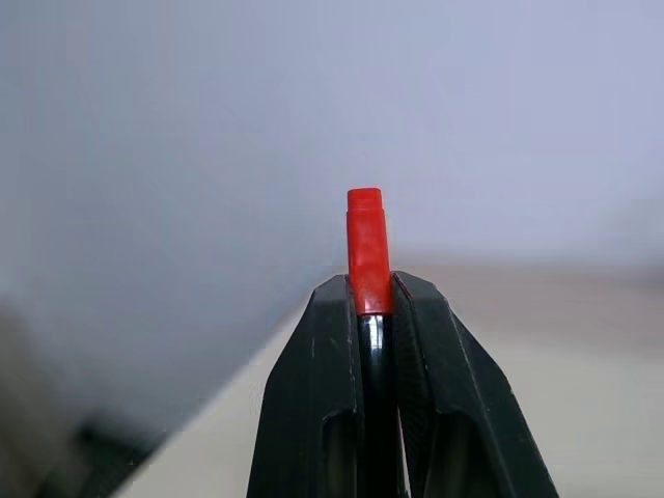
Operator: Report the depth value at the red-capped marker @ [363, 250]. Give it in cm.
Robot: 10.1 cm
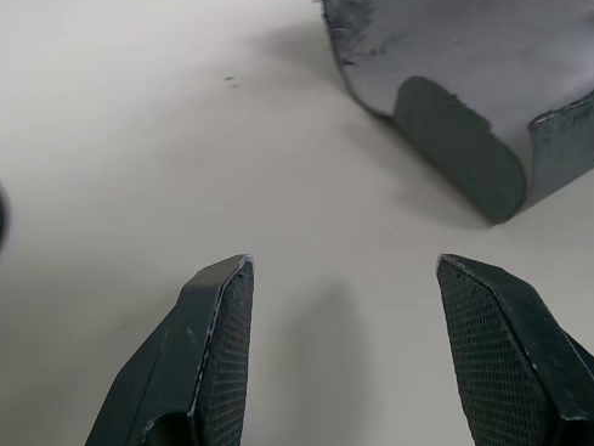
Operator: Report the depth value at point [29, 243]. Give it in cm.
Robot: 14.6 cm
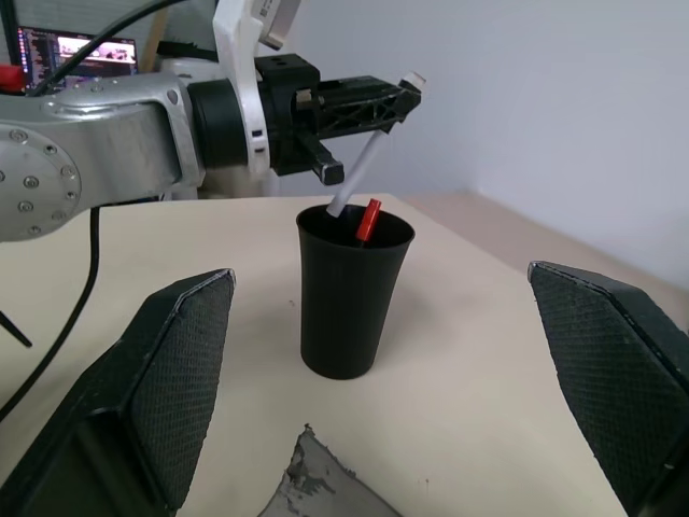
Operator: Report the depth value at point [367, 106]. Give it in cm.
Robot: 24.0 cm
